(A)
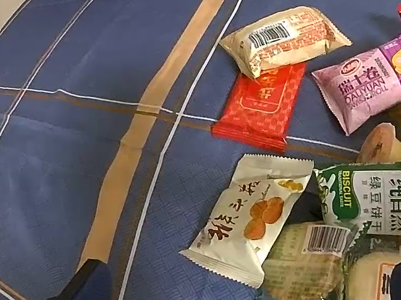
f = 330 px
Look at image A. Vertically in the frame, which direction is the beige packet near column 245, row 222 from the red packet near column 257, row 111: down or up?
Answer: down
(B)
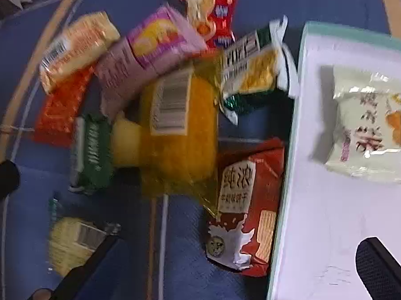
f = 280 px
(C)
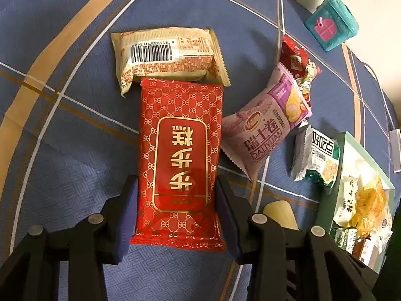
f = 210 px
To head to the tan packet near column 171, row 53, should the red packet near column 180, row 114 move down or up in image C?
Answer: up
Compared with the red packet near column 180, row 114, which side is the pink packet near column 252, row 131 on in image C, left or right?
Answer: right
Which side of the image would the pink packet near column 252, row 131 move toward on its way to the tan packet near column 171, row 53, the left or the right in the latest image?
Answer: left
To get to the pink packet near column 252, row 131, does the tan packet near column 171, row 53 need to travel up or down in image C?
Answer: down
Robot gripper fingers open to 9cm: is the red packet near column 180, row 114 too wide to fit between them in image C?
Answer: nope
